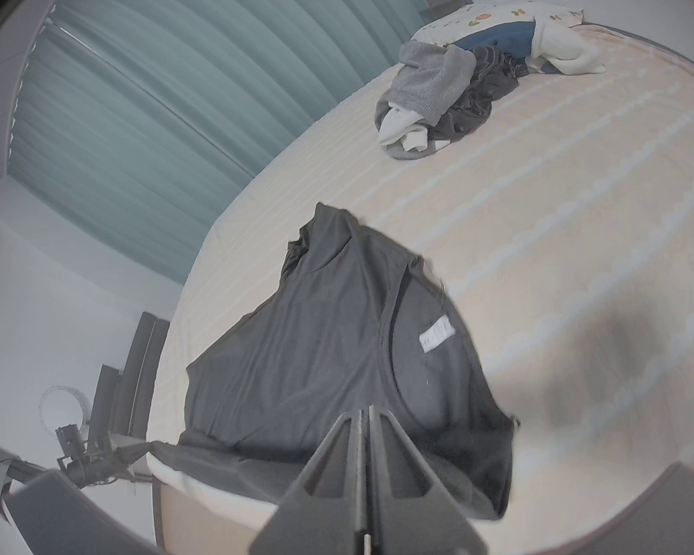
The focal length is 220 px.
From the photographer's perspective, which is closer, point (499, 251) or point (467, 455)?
point (467, 455)

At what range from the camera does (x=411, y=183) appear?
31.0cm

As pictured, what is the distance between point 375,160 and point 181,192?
6.106ft

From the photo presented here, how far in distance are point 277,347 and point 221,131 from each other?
5.435ft

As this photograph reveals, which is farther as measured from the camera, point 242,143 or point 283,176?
point 242,143

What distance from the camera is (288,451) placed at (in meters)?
0.20

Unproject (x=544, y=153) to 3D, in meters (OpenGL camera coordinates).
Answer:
(0.229, 0.152, -0.190)

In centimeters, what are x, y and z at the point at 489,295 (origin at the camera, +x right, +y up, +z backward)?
(12.3, -1.4, -17.2)

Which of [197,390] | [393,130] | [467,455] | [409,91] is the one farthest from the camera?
[197,390]

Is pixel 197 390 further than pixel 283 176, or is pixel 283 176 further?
pixel 283 176

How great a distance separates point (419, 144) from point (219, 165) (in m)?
1.69

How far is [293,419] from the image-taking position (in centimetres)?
22.3

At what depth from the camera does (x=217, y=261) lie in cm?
83.0

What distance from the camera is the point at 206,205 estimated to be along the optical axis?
168.5 cm

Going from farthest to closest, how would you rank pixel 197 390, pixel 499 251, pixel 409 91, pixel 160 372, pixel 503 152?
1. pixel 160 372
2. pixel 197 390
3. pixel 409 91
4. pixel 503 152
5. pixel 499 251

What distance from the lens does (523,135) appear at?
0.22 m

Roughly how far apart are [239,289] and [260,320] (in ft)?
0.68

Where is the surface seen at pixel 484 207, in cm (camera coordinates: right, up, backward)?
(14.8, 7.8, -21.6)

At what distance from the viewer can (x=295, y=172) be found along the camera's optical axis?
73.5 centimetres

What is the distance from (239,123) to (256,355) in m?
1.60

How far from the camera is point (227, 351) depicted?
414 mm

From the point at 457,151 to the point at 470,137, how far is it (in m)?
0.04

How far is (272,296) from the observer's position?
386 millimetres
